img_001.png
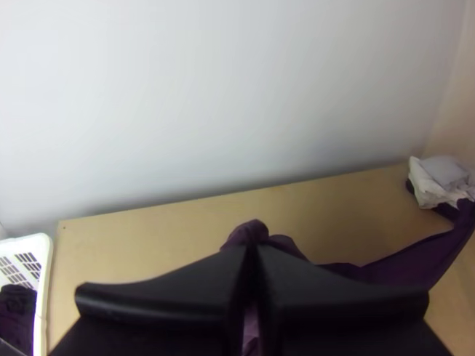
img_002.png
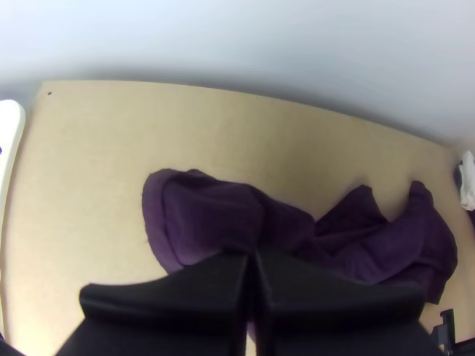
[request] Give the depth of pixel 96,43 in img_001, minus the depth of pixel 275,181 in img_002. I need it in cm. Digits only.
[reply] 8.9
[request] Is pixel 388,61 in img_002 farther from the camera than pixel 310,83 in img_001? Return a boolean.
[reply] False
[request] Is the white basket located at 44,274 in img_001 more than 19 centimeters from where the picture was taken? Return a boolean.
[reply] True
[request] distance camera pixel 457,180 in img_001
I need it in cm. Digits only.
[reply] 51.0
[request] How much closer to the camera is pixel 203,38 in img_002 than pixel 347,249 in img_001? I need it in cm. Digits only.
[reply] 11.0
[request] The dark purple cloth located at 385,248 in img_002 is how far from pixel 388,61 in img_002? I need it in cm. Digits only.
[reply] 41.4
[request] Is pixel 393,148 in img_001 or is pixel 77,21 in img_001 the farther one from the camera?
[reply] pixel 393,148 in img_001
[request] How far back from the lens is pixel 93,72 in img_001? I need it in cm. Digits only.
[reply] 46.4
